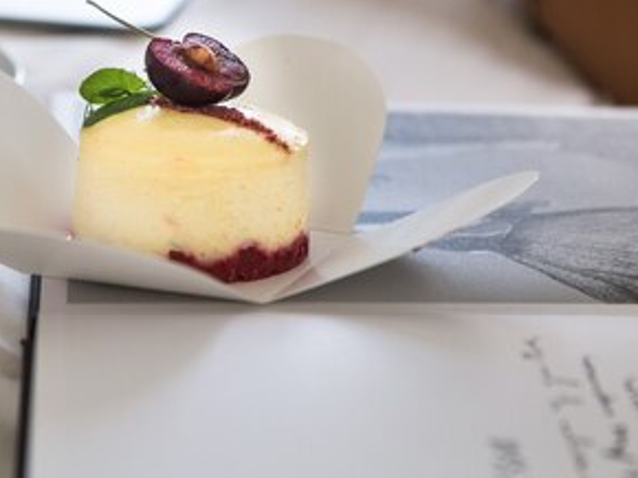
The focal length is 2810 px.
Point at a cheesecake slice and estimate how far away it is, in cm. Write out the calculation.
Position in the image: (196, 188)
Edge pixels: (78, 166), (309, 208)
Span in pixels = sqrt((309 - 78)^2 + (208 - 166)^2) = 235 px
Physical span: about 6.6 cm
Depth = focal length * physical span / span in pixels = 2810 * 6.6 / 235 = 78.9 cm
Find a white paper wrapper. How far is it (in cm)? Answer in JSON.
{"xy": [42, 172], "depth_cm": 83.2}
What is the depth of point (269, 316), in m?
0.78
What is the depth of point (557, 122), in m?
0.95
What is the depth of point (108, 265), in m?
0.78
